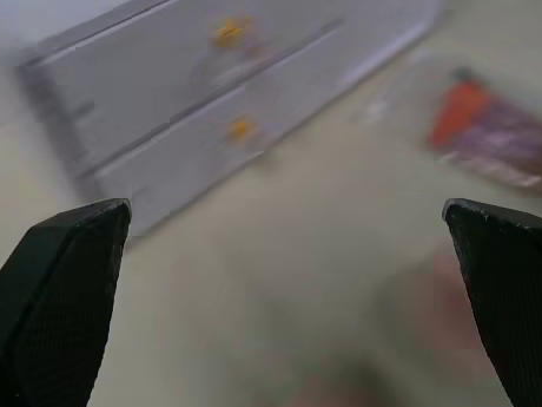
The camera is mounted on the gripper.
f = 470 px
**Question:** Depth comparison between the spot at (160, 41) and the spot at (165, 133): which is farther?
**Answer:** spot at (165, 133)

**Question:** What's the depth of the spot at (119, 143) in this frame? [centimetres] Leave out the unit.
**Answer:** 17.4

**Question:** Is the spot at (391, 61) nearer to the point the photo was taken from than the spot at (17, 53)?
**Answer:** nope

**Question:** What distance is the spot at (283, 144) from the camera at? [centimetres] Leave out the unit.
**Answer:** 27.2

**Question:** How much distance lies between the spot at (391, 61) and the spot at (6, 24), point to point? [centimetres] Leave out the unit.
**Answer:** 24.7

